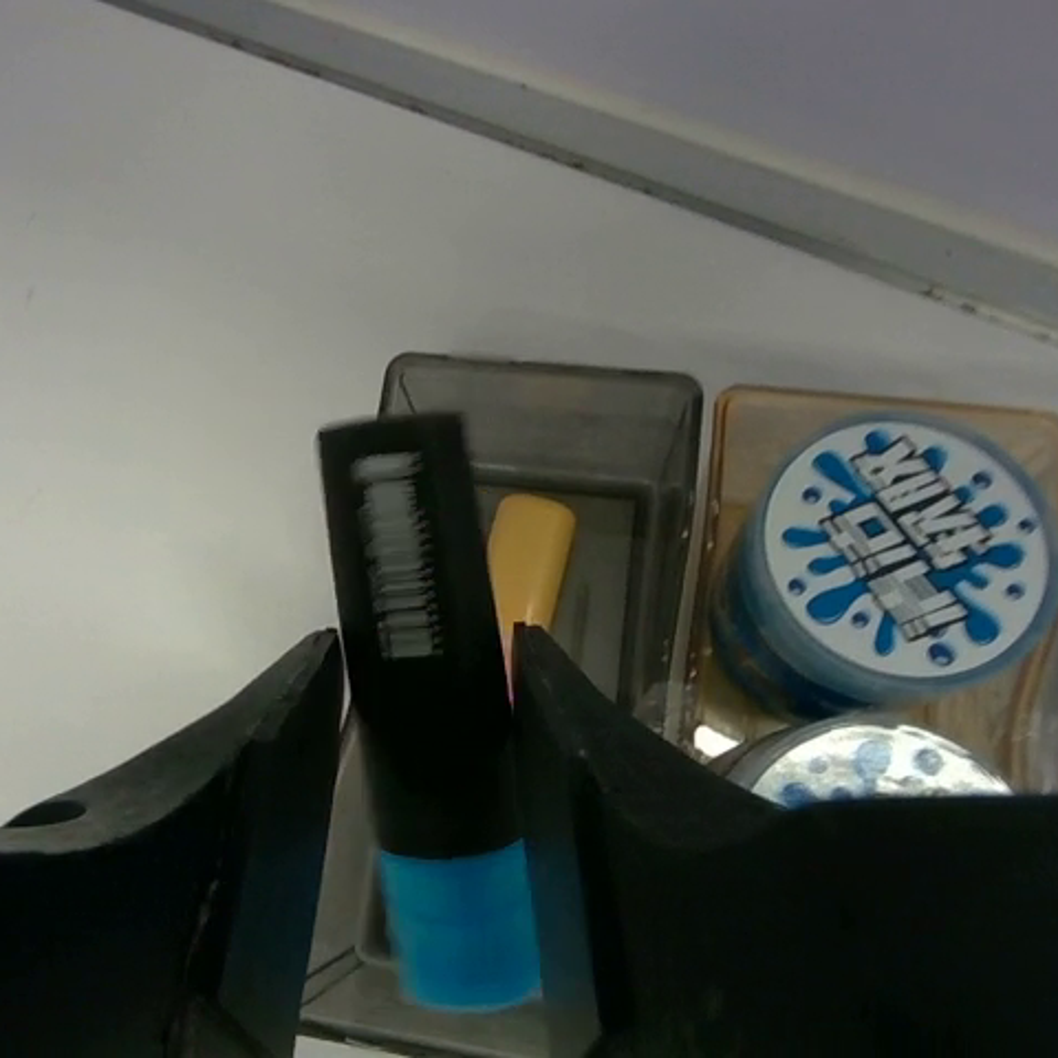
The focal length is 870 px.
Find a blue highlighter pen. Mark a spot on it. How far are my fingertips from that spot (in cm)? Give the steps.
Where the fingertips would meet: pixel (425, 648), depth ≈ 14.9 cm
Blue highlighter pen: pixel (419, 629), depth ≈ 13.1 cm
Forward = object depth - fingertip depth = 13.1 - 14.9 = -1.8 cm
Right of the fingertips ≈ 0.0 cm
Down from the fingertips ≈ -0.5 cm
Straight-line distance = √(forward² + right² + down²) = √((-1.8)² + 0.0² + (-0.5)²) = 1.9 cm
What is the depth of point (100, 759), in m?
0.267
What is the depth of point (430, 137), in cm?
33.2
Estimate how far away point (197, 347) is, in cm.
31.2
